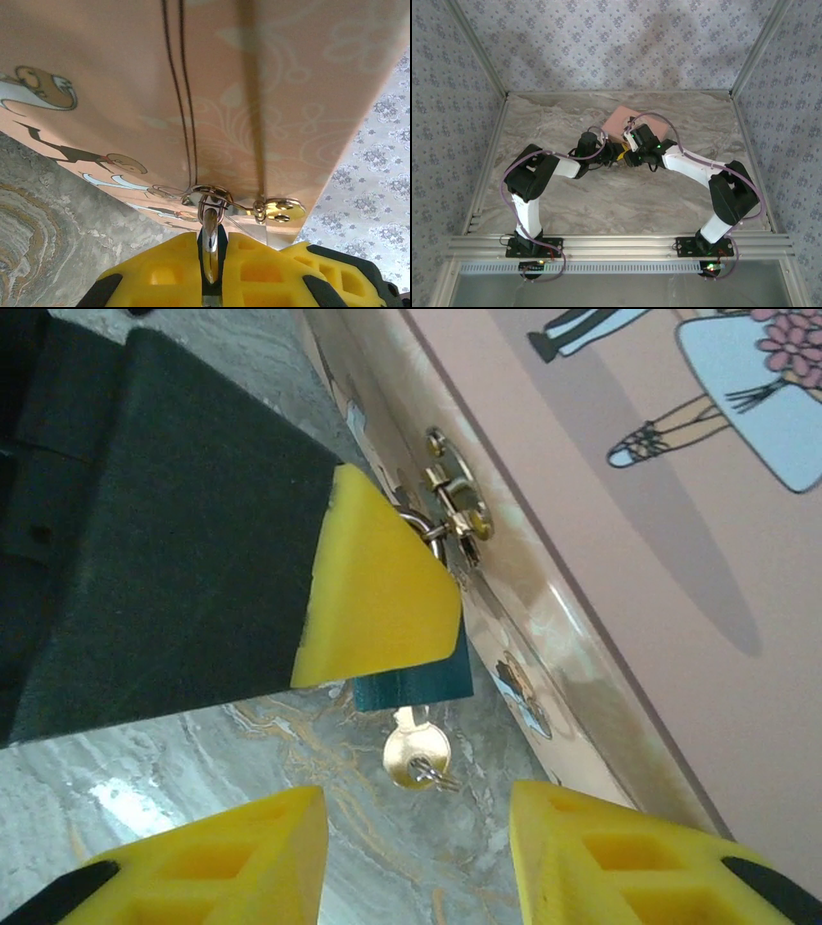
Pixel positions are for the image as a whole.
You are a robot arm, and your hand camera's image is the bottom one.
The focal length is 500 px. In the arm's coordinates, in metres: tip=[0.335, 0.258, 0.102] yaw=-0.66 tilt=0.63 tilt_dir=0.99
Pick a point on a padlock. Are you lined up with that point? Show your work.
Padlock: at (414, 684)
Going straight down, the gripper lands at: (431, 762)
Gap right in the image ~ -0.001 m
Gap up in the image ~ 0.024 m
Image right, in the arm's axes = (cos(yaw), sin(yaw)) = (cos(-0.66), sin(-0.66)) = (0.790, -0.613)
Image up, in the arm's axes = (-sin(yaw), cos(yaw)) = (0.613, 0.790)
Move = gap right * image right + gap up * image up = -0.001 * (0.790, -0.613) + 0.024 * (0.613, 0.790) = (0.014, 0.020) m
New position = tip + move = (0.335, 0.258) + (0.014, 0.020) = (0.349, 0.278) m
Distance to move = sqrt(0.014**2 + 0.020**2) = 0.024 m
Lined up (within 0.02 m)? 0.024 >= 0.02, so no
